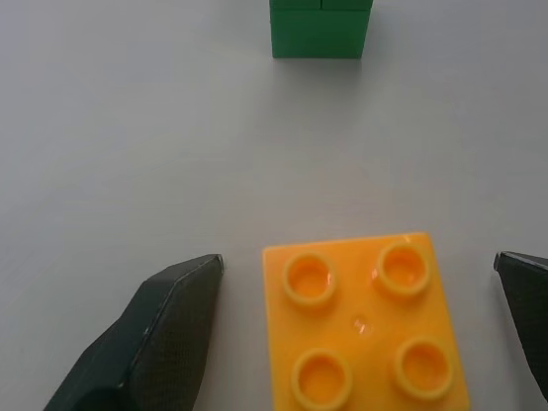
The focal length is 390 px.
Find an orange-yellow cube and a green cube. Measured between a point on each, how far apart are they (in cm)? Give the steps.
Orange-yellow cube: at (363, 348), depth ≈ 7.1 cm
Green cube: at (330, 30), depth ≈ 12.2 cm
Gap across the image ≈ 8.6 cm
Depth gap = 12.2 − 7.1 = 5.1 cm
Distance = √(gap across the image² + depth gap²) = √(8.6² + 5.1²) = 10.0 cm
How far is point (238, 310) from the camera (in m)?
0.099
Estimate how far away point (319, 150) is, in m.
0.118
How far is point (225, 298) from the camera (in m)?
0.100
